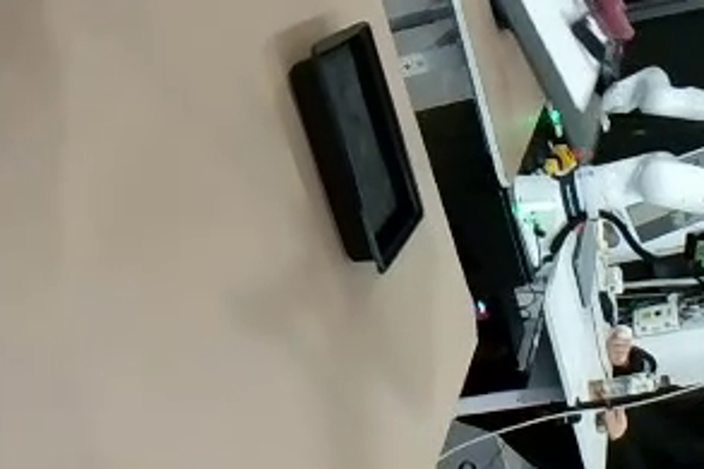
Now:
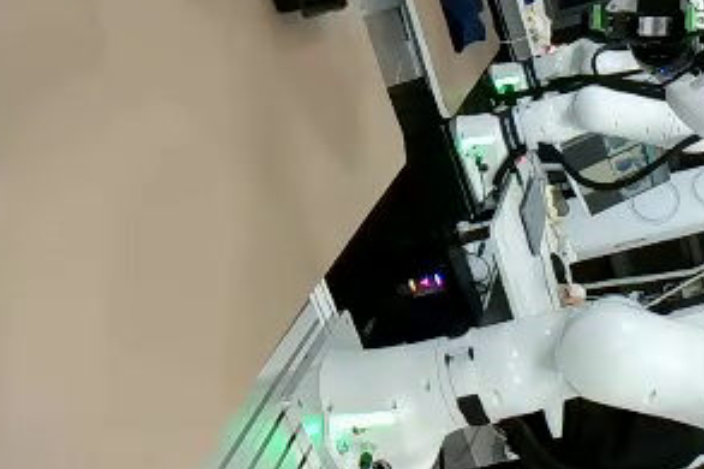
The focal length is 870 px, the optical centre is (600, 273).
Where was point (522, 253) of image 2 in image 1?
[574, 316]
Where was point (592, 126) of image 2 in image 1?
[660, 200]
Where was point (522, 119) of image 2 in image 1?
[584, 185]
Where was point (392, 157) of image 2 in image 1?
[465, 347]
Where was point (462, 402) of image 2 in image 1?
out of view
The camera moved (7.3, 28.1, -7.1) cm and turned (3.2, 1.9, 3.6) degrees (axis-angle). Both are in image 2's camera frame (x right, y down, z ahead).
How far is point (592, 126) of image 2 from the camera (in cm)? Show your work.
Match in image 1: (660, 200)
Lens distortion: small
Corrected for the turn = (660, 200) rotated by (-3.2, -1.9, -3.6) degrees = (628, 246)
Parallax in y = 246 - 126 = 120 px
Pixels from centre = 246 - 273 = -27 px
Depth = (focal length * move down - pixels from centre * move ahead) / parallax = (870 * 28.1 - (-27) * (-7.1)) / 120 = (24447 - 191.7) / 120 = 24255.3 / 120 = 202.1 cm
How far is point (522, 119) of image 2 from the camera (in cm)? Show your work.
Match in image 1: (584, 185)
Lens distortion: small
Corrected for the turn = (584, 185) rotated by (-3.2, -1.9, -3.6) degrees = (551, 236)
Parallax in y = 236 - 119 = 117 px
Pixels from centre = 236 - 273 = -37 px
Depth = (focal length * move down - pixels from centre * move ahead) / parallax = (870 * 28.1 - (-37) * (-7.1)) / 117 = (24447 - 262.7) / 117 = 24184.3 / 117 = 206.7 cm
